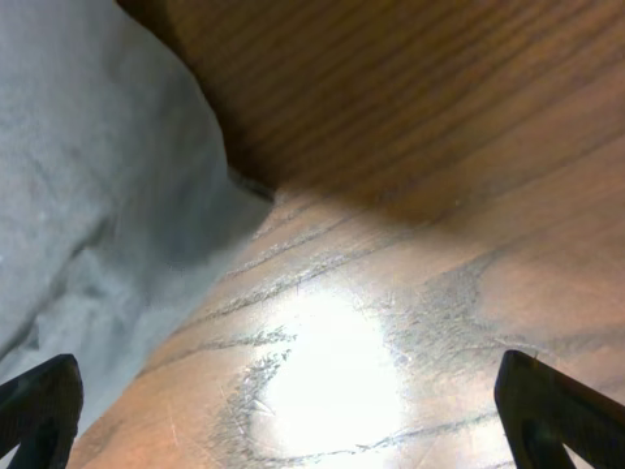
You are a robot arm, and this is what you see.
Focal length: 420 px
If we only count the gripper's forward direction, how far is the grey fabric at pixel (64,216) from the fingertips?
=> 72 mm
State the up/down offset of the grey fabric from the gripper's pointing line in the tool frame.
=> 12 mm up
What lateral offset separates the grey fabric from the gripper's fingertips?
=> 82 mm left
